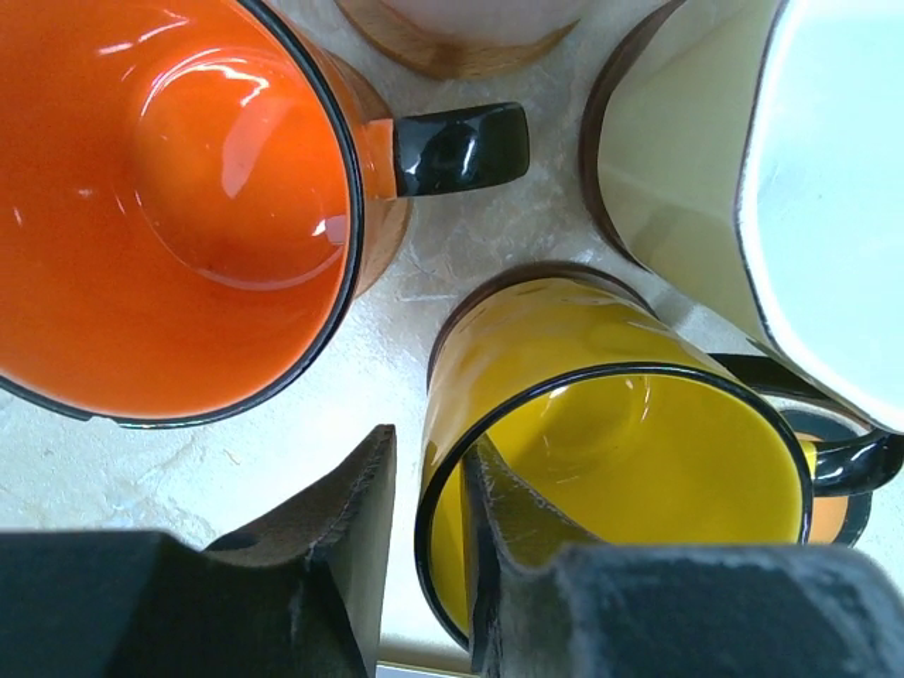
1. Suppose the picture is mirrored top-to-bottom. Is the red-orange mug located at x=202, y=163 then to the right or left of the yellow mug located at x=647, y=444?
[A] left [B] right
A
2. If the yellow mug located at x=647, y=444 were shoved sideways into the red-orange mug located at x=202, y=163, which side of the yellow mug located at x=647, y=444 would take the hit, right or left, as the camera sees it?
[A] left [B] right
A
